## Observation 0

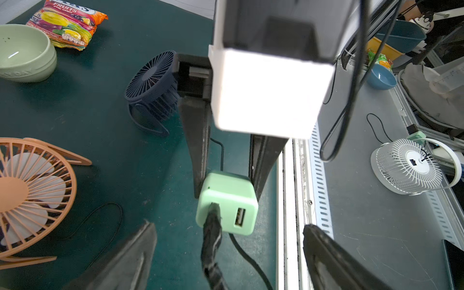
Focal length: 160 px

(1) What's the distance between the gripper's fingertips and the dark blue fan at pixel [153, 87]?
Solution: 10.1 inches
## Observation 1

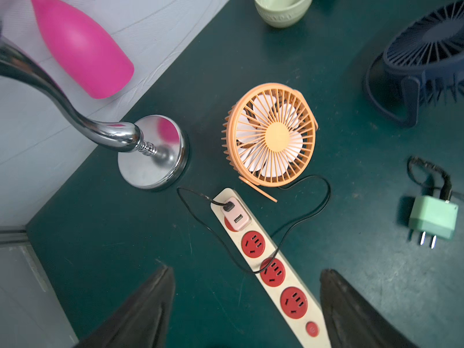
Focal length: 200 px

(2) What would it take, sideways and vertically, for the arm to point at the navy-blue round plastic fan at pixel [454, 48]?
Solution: 9.3 inches to the right / 4.0 inches up
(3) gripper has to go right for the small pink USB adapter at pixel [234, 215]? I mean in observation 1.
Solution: no
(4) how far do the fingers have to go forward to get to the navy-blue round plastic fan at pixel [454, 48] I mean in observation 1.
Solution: 7.7 inches
